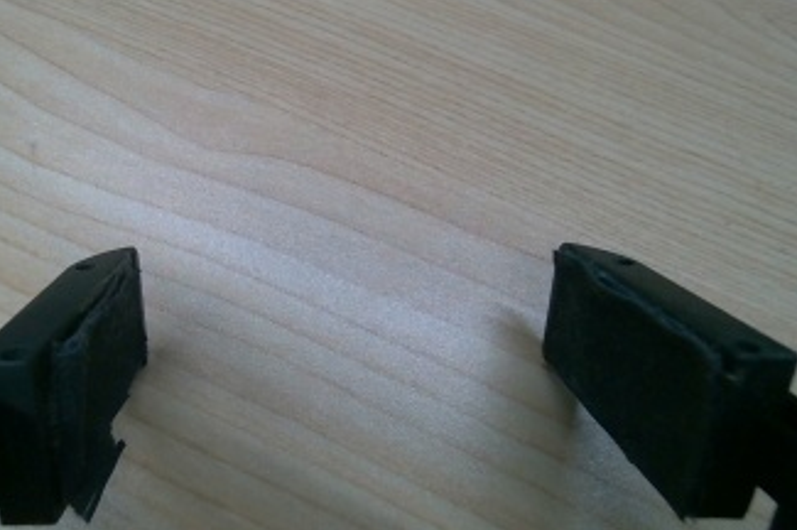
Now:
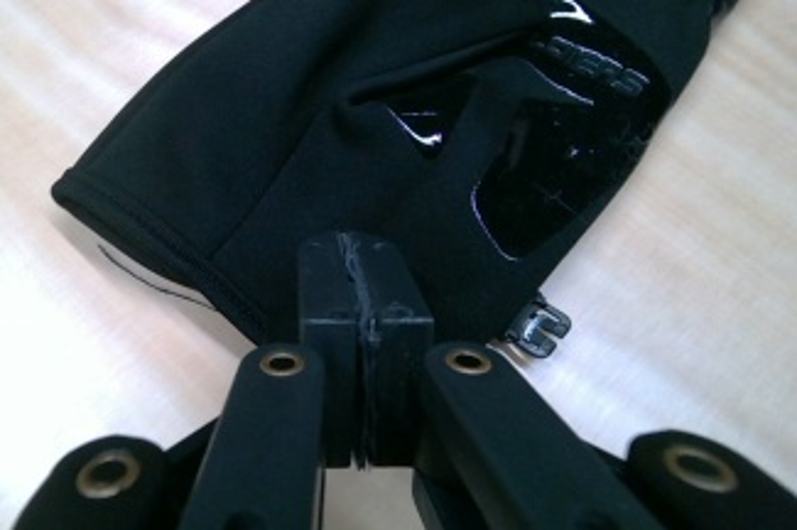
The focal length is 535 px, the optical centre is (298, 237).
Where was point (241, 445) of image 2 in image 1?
on the gripper
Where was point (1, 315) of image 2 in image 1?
out of view
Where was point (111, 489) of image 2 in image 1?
on the gripper
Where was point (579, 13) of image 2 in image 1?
out of view
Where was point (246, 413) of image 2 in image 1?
on the gripper
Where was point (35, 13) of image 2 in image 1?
out of view
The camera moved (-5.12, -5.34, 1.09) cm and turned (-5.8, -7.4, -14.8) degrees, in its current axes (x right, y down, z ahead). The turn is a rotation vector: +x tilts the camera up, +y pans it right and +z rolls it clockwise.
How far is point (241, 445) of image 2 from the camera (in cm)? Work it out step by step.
Same point in image 1: it moves with the camera, so can't triangulate
Estimated depth: about 5.4 cm
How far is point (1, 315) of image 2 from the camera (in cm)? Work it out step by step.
Same point in image 1: out of view, so can't triangulate
Estimated depth: about 11.6 cm
